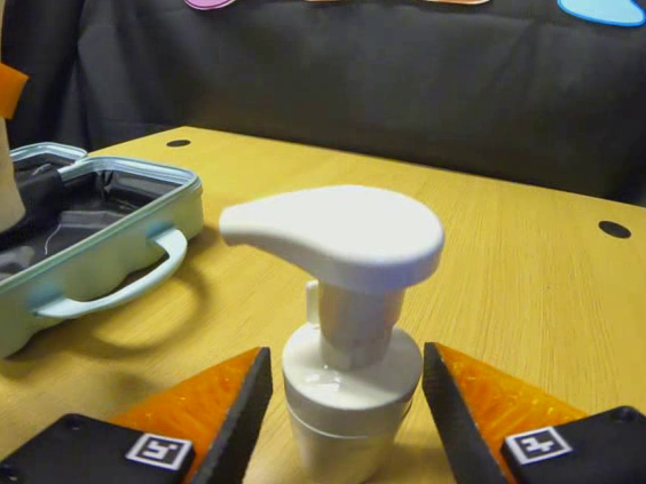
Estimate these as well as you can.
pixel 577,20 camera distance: 426 millimetres
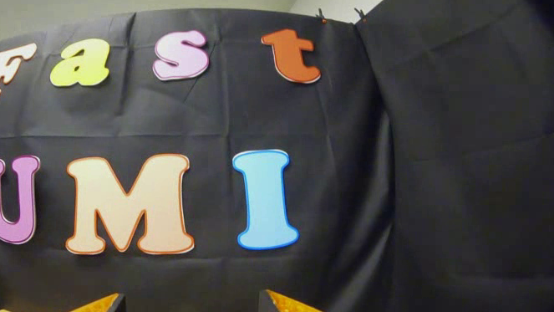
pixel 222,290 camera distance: 545 millimetres
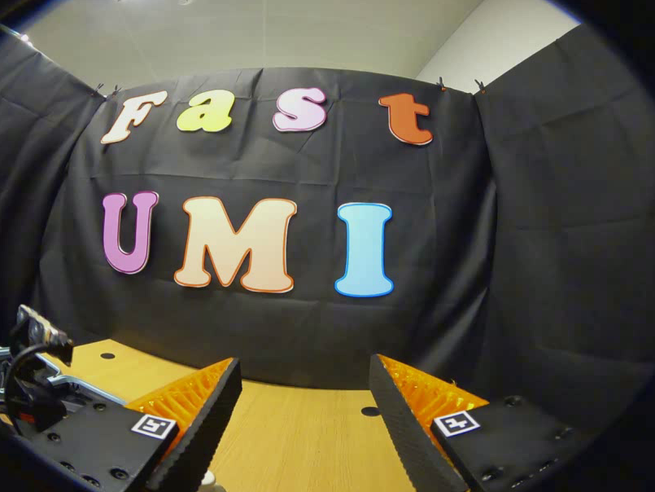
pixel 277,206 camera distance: 793 millimetres
